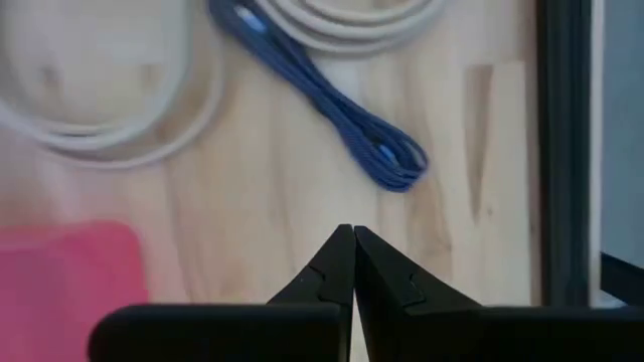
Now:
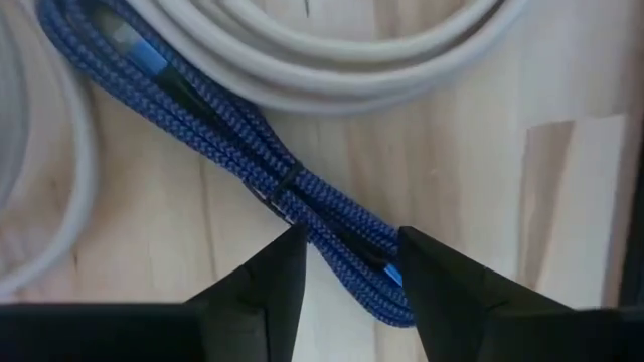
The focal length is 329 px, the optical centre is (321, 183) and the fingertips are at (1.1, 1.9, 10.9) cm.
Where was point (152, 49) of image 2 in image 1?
[257, 19]
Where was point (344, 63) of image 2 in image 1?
[353, 21]
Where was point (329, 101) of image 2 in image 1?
[346, 42]
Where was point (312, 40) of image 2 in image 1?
[335, 10]
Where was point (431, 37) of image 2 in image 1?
[403, 7]
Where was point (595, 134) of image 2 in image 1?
[506, 75]
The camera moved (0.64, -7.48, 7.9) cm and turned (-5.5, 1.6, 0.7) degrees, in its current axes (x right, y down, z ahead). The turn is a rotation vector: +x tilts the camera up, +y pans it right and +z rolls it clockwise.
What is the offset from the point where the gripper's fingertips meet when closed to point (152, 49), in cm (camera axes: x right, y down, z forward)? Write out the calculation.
In image 1: (257, 19)
Lens distortion: small
Without the rotation = (257, 19) rotated by (5.5, -1.6, -0.7) degrees = (241, -23)
Shift in x = 241 - 152 = 89 px
Pixels from centre = 241 - 321 = -80 px
Depth = (focal length · move right - pixels from centre · move ahead) / shift = (329 · 0.64 - (-80) · 7.9) / 89 = (210.56 - (-632)) / 89 = 842.56 / 89 = 9.5 cm
Right of the camera = (x - centre x) · depth / focal length = (152 - 321) · 9.5 / 329 = -4.9 cm
Down from the camera = (y - centre y) · depth / focal length = (49 - 183) · 9.5 / 329 = -3.9 cm
From the fingertips = (right, down, depth) - fingertips = (-4.9, -3.9, 9.5) - (1.1, 1.9, 10.9) = (-6.0, -5.8, -1.4) cm
Between the fingers? no
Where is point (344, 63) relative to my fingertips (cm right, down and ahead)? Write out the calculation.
In image 1: (353, 21)
Lens distortion: small
Without the rotation = (353, 21) rotated by (5.5, -1.6, -0.7) degrees = (343, -20)
Shift in y = -20 - 63 = -83 px
Pixels from centre = -20 - 183 = -203 px
Depth = (focal length · move down - pixels from centre · move ahead) / shift = (329 · (-7.48) - (-203) · 7.9) / (-83) = (-2460.92 - (-1603.7)) / (-83) = -857.22 / (-83) = 10.3 cm
Right of the camera = (x - centre x) · depth / focal length = (344 - 321) · 10.3 / 329 = 0.7 cm
Down from the camera = (y - centre y) · depth / focal length = (63 - 183) · 10.3 / 329 = -3.8 cm
From the fingertips = (right, down, depth) - fingertips = (0.7, -3.8, 10.3) - (1.1, 1.9, 10.9) = (-0.4, -5.7, -0.6) cm
Between the fingers? no
